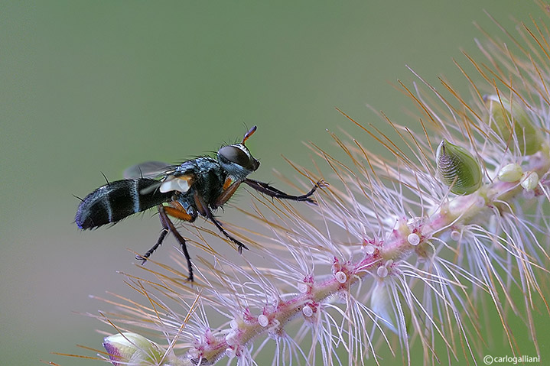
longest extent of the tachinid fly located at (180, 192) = 0.4 inches
